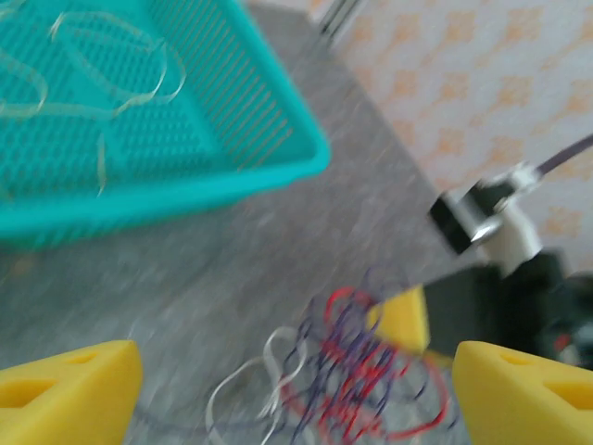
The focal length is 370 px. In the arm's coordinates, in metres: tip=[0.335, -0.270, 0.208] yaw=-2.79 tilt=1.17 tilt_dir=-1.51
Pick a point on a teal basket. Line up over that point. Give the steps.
Teal basket: pixel (186, 189)
Where the gripper would land: (130, 434)
Error right in the image ≈ -0.020 m (measured in the arm's xy plane; from this camera angle, the point appears right of the landing spot)
Error up in the image ≈ 0.115 m
Image right, in the arm's axes = (cos(yaw), sin(yaw)) = (cos(-2.79), sin(-2.79)) = (-0.939, -0.344)
Image up, in the arm's axes = (-sin(yaw), cos(yaw)) = (0.344, -0.939)
Move = error right × image right + error up × image up = -0.020 × (-0.939, -0.344) + 0.115 × (0.344, -0.939) = (0.058, -0.101) m
Target = tip + move = (0.335, -0.270) + (0.058, -0.101) = (0.393, -0.371) m
Length of the move = √(0.058² + (-0.101)²) = 0.116 m
Lined up before moving (within 0.02 m)? 0.116 ≥ 0.02, so no
